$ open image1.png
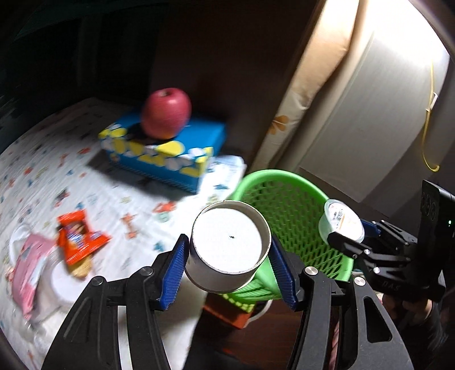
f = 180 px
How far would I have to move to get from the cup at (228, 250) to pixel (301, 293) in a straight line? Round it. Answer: 5 cm
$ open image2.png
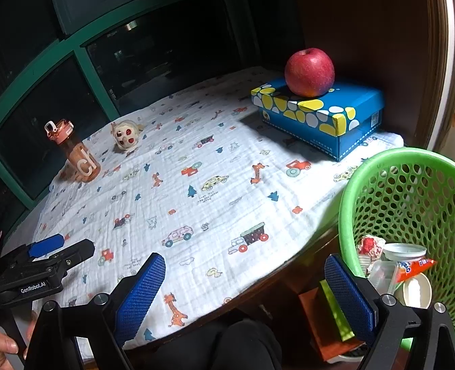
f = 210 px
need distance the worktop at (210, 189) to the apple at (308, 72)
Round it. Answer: 25 cm
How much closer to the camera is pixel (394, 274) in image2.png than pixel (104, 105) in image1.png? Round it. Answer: 25 cm
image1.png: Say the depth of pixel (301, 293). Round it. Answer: 6 cm
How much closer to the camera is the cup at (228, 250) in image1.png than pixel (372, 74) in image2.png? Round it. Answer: 18 cm
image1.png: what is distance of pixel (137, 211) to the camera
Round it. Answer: 28 cm
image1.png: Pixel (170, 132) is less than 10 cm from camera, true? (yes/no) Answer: no
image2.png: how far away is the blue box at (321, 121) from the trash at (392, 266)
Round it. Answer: 27 cm
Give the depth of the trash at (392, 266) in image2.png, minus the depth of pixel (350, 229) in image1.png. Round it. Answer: 7 cm
